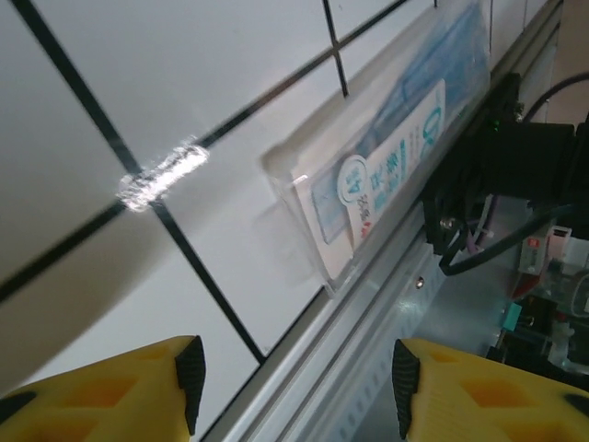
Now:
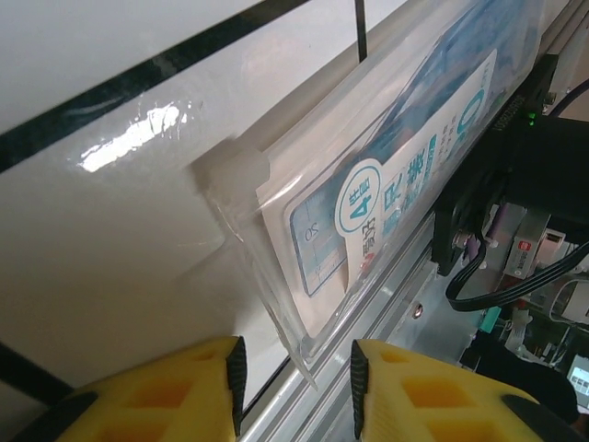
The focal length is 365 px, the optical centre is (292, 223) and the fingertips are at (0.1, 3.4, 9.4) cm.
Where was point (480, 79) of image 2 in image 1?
[435, 100]
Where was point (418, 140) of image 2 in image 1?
[390, 143]
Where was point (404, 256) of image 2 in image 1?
[399, 234]
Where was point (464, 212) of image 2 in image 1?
[446, 200]
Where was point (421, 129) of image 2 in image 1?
[391, 135]
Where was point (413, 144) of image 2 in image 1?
[387, 145]
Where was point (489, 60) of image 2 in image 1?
[438, 87]
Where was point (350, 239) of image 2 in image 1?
[350, 208]
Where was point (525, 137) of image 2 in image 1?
[491, 140]
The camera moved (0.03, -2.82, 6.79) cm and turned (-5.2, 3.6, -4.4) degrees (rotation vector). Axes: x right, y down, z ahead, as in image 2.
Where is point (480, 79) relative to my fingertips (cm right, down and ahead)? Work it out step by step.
In image 1: (435, 100)
Lens distortion: small
Corrected for the turn = (435, 100) rotated by (5.2, -3.6, 4.4) degrees = (424, 76)
Shift in x = 424 - 480 = -56 px
Pixels from centre = 424 - 292 = 132 px
Depth = (focal length · move right - pixels from centre · move ahead) / shift = (365 · 0.03 - 132 · 6.79) / (-56) = (10.95 - 896.28) / (-56) = -885.33 / (-56) = 15.8 cm
Right of the camera = (x - centre x) · depth / focal length = (480 - 292) · 15.8 / 365 = 8.1 cm
Down from the camera = (y - centre y) · depth / focal length = (79 - 223) · 15.8 / 365 = -6.2 cm
Offset = (right, down, depth) - fingertips = (8.1, -6.2, 15.8) - (0.1, 3.4, 9.4) = (8.0, -9.6, 6.4) cm
Would closing now pinch that exact spot? no
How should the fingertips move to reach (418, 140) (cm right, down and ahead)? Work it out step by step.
In image 1: (390, 143)
Lens distortion: small
Corrected for the turn = (390, 143) rotated by (5.2, -3.6, 4.4) degrees = (375, 116)
Shift in x = 375 - 418 = -43 px
Pixels from centre = 375 - 292 = 83 px
Depth = (focal length · move right - pixels from centre · move ahead) / shift = (365 · 0.03 - 83 · 6.79) / (-43) = (10.95 - 563.57) / (-43) = -552.62 / (-43) = 12.9 cm
Right of the camera = (x - centre x) · depth / focal length = (418 - 292) · 12.9 / 365 = 4.5 cm
Down from the camera = (y - centre y) · depth / focal length = (140 - 223) · 12.9 / 365 = -2.9 cm
Offset = (right, down, depth) - fingertips = (4.5, -2.9, 12.9) - (0.1, 3.4, 9.4) = (4.4, -6.3, 3.5) cm
Would closing now pinch that exact spot? no
